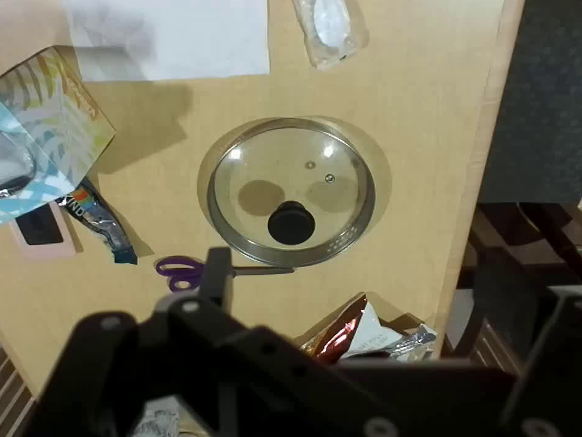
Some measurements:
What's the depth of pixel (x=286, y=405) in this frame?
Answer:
From the lens, pixel (x=286, y=405) is about 79 millimetres away.
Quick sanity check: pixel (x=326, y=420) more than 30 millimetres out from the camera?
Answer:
Yes
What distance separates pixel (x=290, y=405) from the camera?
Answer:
The distance between the lens and pixel (x=290, y=405) is 78 millimetres.
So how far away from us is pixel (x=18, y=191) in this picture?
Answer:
The depth at pixel (x=18, y=191) is 424 millimetres.
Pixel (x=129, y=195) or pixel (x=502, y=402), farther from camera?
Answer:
Of pixel (x=129, y=195) and pixel (x=502, y=402), the camera is farther from pixel (x=129, y=195).
